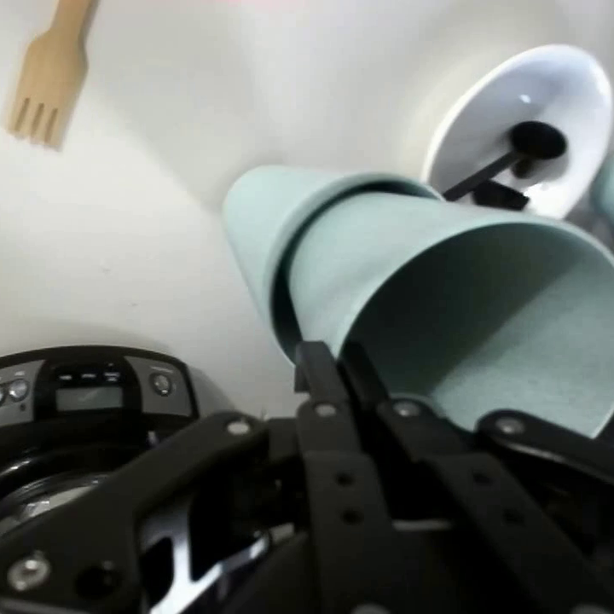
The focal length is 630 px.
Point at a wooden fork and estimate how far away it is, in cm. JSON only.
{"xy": [52, 77], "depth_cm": 30.1}
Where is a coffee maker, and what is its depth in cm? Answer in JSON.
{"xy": [77, 375], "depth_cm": 35.1}
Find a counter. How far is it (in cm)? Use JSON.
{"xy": [8, 273], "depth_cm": 34.7}
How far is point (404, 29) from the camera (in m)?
0.34
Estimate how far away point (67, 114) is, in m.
0.31
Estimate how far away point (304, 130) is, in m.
0.36
